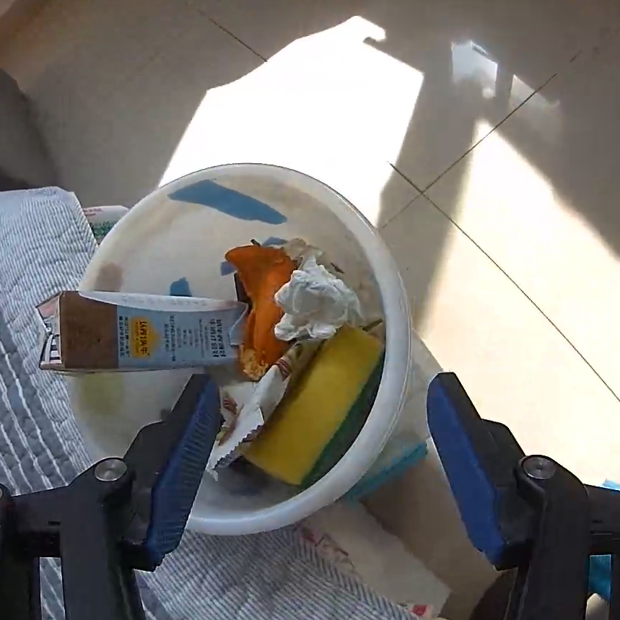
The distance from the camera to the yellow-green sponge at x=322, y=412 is 214 millimeters.
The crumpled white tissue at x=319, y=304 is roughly 42 millimeters across.
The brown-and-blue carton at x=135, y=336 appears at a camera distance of 205 millimeters.
